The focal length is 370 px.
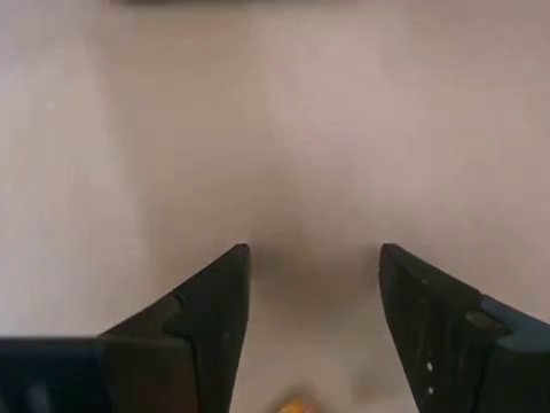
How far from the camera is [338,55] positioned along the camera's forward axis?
10.8 centimetres

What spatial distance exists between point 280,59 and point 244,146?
0.03m

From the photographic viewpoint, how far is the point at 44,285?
0.11 m

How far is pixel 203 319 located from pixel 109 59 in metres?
0.09

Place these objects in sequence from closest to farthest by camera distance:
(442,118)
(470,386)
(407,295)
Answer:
1. (470,386)
2. (407,295)
3. (442,118)

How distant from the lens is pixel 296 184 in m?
0.11

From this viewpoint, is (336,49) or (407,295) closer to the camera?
(407,295)

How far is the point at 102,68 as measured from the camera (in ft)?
0.36

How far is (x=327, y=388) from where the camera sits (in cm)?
11.0

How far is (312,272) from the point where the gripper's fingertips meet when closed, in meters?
0.002

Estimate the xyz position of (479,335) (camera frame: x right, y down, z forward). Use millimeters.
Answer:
(34, 21, 61)

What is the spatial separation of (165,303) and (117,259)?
5.0 cm

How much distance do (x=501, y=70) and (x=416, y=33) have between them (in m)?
0.03

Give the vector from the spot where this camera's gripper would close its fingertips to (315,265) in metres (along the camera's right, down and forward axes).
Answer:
(-0.001, -0.001, 0.001)

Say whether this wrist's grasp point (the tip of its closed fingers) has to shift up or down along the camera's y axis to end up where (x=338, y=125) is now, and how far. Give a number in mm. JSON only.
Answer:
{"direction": "up", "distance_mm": 42}

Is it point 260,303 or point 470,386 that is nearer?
point 470,386

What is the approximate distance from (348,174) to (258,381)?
0.07 metres

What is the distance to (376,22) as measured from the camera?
10.7cm

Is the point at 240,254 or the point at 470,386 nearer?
the point at 470,386

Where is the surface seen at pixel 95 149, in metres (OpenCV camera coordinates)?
(-0.054, -0.017, 0.112)

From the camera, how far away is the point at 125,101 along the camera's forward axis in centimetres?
11.1

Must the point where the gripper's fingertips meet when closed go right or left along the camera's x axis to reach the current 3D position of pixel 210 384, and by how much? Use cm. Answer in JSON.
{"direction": "left", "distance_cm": 2.5}

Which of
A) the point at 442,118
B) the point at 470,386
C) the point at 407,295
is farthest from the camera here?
the point at 442,118

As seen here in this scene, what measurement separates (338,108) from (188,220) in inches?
2.17

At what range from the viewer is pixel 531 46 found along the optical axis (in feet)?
0.34

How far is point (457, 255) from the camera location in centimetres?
10.7

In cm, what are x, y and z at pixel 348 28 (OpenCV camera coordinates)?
(2.2, -5.2, 10.7)
